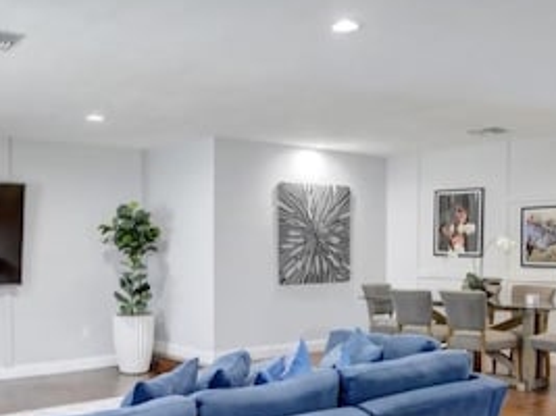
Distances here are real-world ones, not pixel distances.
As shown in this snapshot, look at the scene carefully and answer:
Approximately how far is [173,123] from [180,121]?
4.9 inches

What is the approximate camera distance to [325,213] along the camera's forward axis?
323 inches

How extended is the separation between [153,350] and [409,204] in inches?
148

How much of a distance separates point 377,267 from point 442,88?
402 centimetres

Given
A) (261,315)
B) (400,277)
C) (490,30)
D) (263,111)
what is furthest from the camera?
(400,277)

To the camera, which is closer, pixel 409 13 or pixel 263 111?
pixel 409 13

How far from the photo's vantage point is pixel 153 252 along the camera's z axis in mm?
7751

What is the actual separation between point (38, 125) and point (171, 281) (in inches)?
91.7

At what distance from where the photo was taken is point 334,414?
2494mm

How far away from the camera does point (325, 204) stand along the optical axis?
8217 millimetres

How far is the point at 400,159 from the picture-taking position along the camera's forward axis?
8.94 metres

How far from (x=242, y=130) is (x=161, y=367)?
275 cm

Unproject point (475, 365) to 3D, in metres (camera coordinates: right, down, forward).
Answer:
(1.94, 1.57, 6.71)

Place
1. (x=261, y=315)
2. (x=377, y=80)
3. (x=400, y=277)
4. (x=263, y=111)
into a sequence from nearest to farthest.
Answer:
(x=377, y=80), (x=263, y=111), (x=261, y=315), (x=400, y=277)

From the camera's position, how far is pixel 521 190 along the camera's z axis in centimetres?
772

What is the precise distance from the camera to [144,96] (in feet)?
17.0

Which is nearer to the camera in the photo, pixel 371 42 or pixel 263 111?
pixel 371 42

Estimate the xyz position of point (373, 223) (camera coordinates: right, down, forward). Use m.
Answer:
(1.22, 0.23, 8.86)

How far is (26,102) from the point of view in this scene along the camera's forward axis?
523 centimetres

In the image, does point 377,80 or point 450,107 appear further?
point 450,107

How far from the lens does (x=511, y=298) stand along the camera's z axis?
6969 millimetres

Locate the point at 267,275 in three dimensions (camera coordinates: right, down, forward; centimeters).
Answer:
(-13, 78, 753)

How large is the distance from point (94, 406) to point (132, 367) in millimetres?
1501
